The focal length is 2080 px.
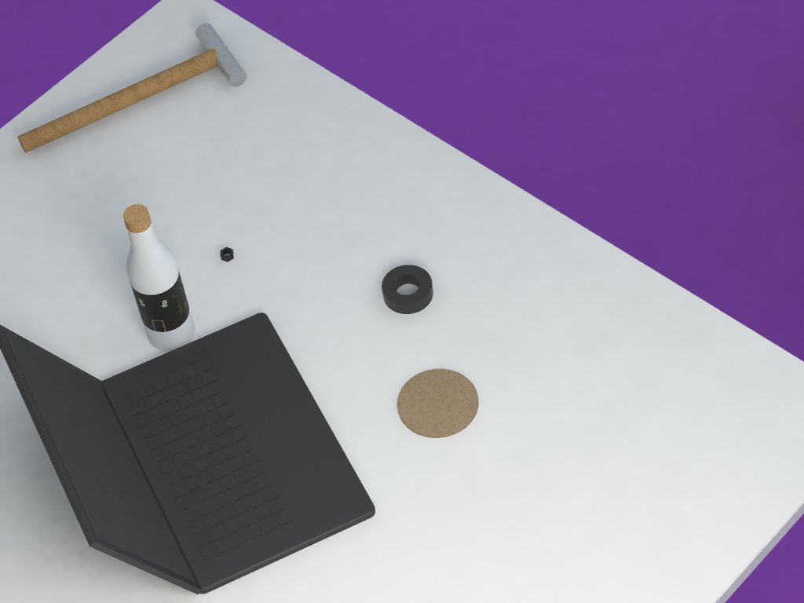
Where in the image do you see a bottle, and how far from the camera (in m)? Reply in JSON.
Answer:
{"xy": [156, 283], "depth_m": 2.471}

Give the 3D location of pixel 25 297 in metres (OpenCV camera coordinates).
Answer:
(-0.480, -0.006, 2.650)

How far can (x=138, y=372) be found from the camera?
254.7cm

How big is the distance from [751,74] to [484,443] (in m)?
1.66

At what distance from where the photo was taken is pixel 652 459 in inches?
95.22

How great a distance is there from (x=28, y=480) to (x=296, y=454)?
1.062 ft

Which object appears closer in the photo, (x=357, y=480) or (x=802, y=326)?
(x=357, y=480)

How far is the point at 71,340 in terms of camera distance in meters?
2.60

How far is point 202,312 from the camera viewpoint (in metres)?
2.61

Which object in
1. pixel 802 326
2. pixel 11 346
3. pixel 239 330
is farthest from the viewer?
pixel 802 326

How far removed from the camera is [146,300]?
249.7cm

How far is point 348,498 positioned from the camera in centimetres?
241.0

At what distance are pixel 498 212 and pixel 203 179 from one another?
1.303 feet

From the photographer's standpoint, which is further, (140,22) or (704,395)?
(140,22)

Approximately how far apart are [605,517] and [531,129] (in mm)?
1593

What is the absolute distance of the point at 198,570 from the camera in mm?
2370

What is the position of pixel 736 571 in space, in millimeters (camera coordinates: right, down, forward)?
(374, 301, 2320)

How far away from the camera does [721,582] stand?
2314 millimetres
